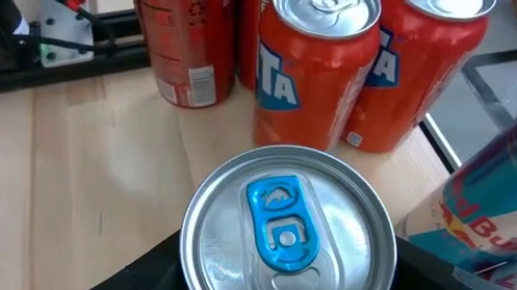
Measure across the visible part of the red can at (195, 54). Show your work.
Actual span ≈ 6.0 cm
Edge pixels: (149, 54), (233, 54)
Span in the image = 233 - 149 = 84 px
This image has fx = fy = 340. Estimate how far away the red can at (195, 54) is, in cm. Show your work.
Depth = focal length * actual span / span in the image = 340 * 6.0 / 84 = 24.3 cm
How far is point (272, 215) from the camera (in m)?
0.08
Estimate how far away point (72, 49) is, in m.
0.34
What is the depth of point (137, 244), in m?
0.28
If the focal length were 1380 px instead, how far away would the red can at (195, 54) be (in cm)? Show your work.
Depth = focal length * actual span / span in the image = 1380 * 6.0 / 84 = 98.6 cm
